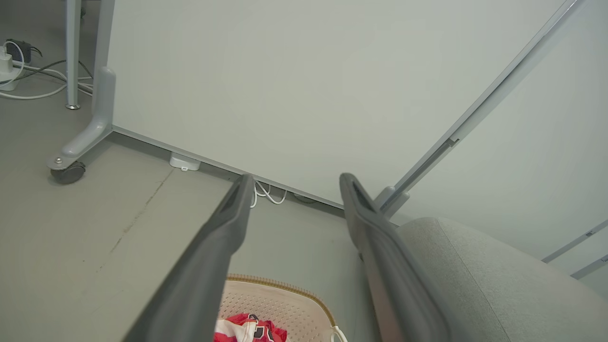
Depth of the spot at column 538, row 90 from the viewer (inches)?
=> 26.2 in.
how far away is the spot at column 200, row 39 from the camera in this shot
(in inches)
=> 21.5 in.
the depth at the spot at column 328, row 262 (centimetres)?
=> 75.9 cm.
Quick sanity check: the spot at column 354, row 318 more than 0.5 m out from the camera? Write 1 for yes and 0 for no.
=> 1
